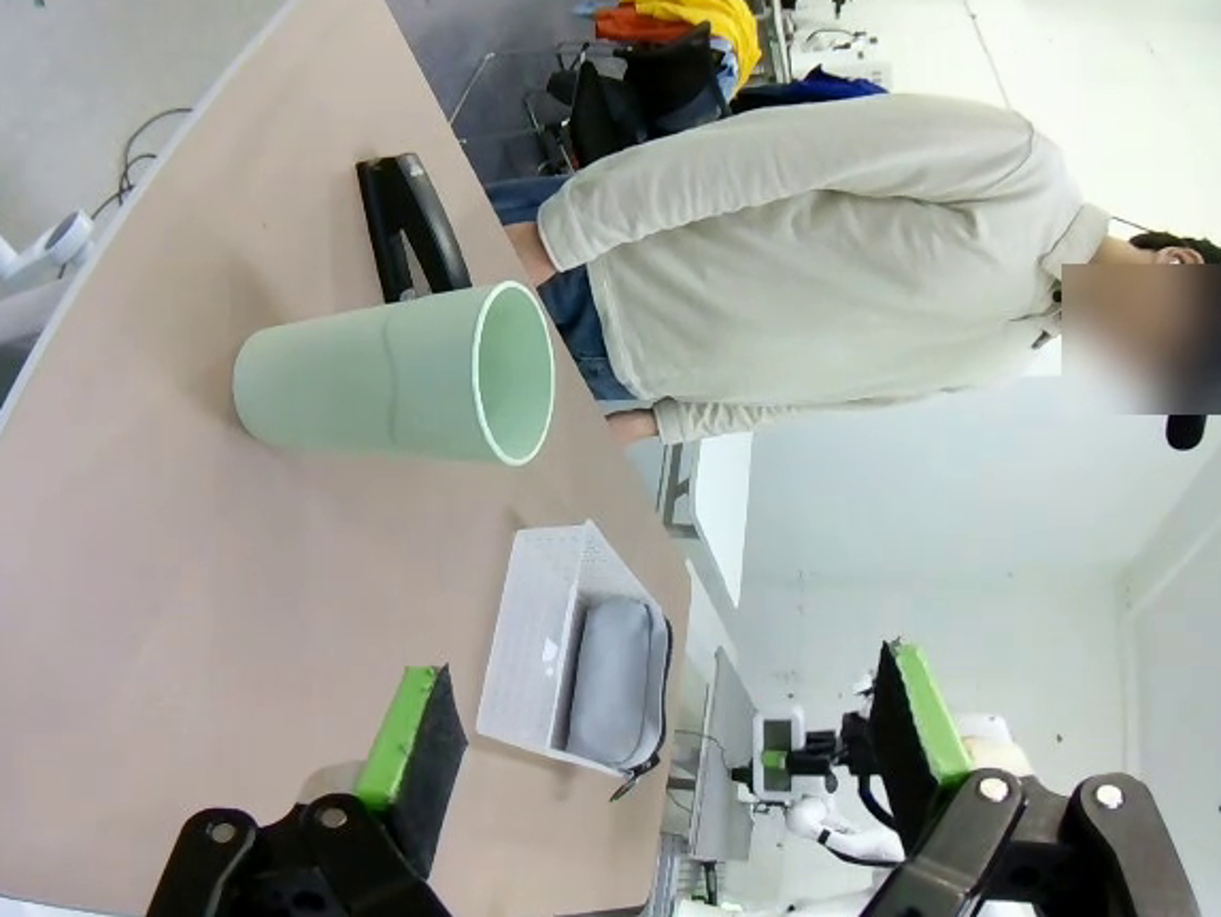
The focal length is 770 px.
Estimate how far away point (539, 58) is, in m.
2.94
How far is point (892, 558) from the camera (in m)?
3.96
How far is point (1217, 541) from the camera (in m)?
2.67
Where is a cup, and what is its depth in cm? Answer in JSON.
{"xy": [398, 377], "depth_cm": 33.4}
